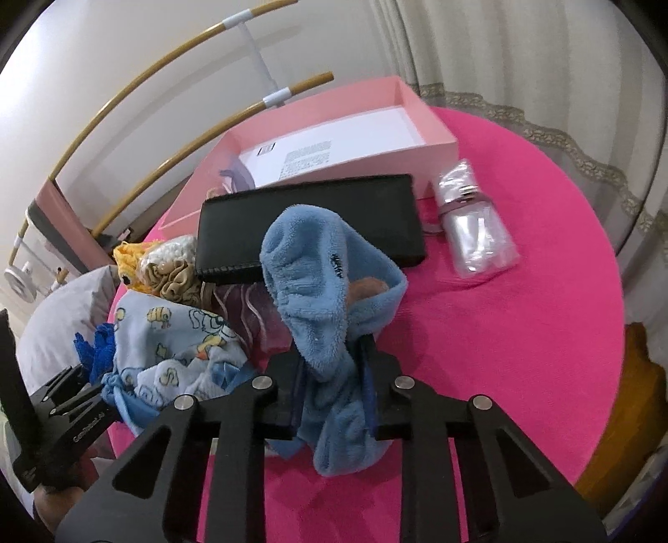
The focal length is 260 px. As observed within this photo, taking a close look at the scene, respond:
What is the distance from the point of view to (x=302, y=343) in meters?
0.089

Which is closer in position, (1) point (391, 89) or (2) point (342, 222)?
(2) point (342, 222)

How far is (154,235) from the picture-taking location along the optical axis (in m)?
0.325

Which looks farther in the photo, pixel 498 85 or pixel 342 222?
pixel 498 85

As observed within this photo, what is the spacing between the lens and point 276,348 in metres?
0.146

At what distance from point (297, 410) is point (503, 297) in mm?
119

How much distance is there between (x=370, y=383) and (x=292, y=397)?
26mm

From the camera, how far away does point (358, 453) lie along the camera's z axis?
0.083 meters

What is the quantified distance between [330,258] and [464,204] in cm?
9.2

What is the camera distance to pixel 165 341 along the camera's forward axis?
0.353 feet

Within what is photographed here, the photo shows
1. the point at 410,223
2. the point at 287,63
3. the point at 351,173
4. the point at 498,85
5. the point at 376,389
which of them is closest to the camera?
the point at 376,389

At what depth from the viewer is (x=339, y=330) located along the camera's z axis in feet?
0.286

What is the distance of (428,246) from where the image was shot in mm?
155

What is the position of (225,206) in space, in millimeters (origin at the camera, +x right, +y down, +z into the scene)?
(-63, -37, 141)

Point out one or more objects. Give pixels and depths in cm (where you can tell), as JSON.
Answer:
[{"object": "light-blue fleece hat", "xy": [322, 300], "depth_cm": 8.8}, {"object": "black wallet", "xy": [240, 233], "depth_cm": 13.2}, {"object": "clear plastic pouch", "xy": [476, 233]}, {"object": "open pink box", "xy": [334, 138], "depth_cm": 28.6}]

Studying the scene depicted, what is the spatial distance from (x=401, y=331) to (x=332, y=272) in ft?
0.208

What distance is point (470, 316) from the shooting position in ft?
0.396

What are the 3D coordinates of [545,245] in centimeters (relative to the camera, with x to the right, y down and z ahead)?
(13.8, -1.5, 12.3)
